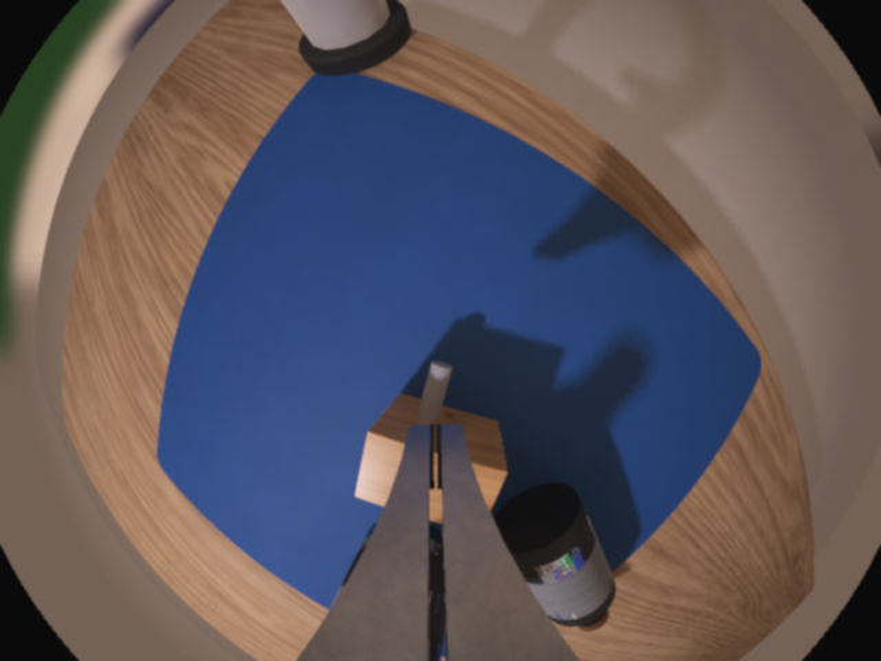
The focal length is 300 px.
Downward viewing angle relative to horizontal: 82°
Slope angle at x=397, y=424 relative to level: 90°
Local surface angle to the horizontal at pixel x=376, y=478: 0°
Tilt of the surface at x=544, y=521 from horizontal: 90°
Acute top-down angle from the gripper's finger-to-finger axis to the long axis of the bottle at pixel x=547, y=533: 61°
